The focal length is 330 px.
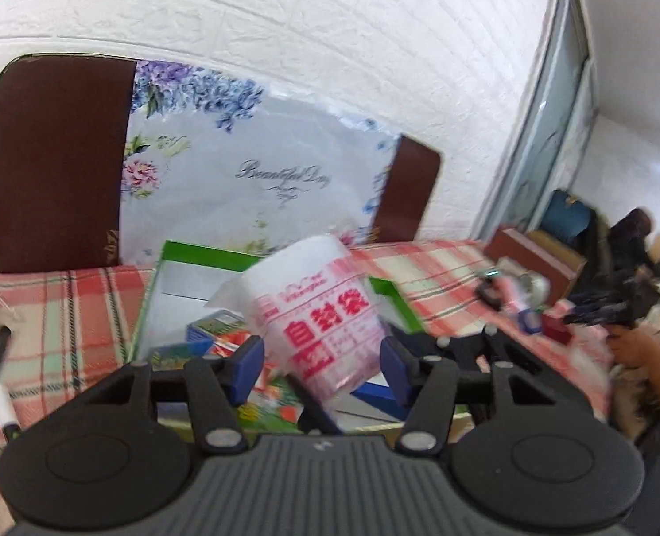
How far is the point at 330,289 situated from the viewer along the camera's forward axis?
16.6 centimetres

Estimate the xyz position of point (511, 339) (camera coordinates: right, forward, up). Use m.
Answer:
(0.093, 0.149, -0.037)

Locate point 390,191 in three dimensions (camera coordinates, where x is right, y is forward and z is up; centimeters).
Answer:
(12.6, 66.6, 15.8)

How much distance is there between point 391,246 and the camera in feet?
2.347

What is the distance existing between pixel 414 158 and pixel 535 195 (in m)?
1.404

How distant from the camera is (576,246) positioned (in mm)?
1703

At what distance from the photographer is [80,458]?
0.140 ft

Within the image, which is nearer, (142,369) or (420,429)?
(420,429)

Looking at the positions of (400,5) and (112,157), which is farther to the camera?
(400,5)

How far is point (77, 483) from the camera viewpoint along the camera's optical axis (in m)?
0.037

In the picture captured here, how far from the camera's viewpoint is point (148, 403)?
0.228ft

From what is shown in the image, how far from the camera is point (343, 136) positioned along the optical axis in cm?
50.6

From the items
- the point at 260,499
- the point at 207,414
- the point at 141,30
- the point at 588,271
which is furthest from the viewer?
the point at 588,271

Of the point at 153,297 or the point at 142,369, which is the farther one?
the point at 153,297

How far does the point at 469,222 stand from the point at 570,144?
4.646 feet

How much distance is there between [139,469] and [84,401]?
33 millimetres

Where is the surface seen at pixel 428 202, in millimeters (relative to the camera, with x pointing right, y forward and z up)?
(247, 797, 165)

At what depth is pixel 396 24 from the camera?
0.468 meters

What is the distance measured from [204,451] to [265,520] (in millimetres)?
22

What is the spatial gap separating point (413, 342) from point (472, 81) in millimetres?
822

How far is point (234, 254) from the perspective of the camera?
335 mm

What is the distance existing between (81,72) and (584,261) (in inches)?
90.57

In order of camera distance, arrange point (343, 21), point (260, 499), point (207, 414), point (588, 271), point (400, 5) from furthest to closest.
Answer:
point (588, 271)
point (400, 5)
point (343, 21)
point (207, 414)
point (260, 499)
